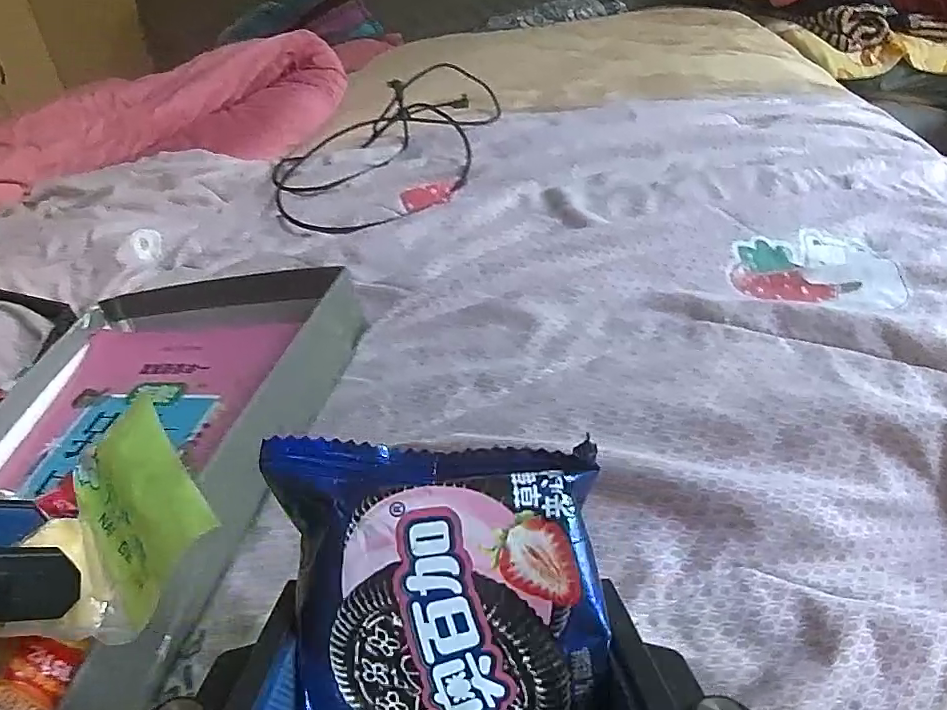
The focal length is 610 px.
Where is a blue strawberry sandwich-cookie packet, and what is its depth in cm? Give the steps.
Position in the image: (450, 600)
Endpoints: (298, 625), (606, 615)
Span in pixels = sqrt((606 - 298)^2 + (625 - 615)^2) = 308 px
Actual span ≈ 5.0 cm
Distance from the camera = focal length * actual span / span in pixels = 610 * 5.0 / 308 = 9.9 cm
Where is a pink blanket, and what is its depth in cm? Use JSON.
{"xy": [245, 99], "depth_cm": 84.0}
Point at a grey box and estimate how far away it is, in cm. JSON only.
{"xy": [117, 686], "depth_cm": 17.0}
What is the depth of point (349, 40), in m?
1.690
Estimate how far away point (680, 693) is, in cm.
8.2
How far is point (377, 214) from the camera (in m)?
0.456
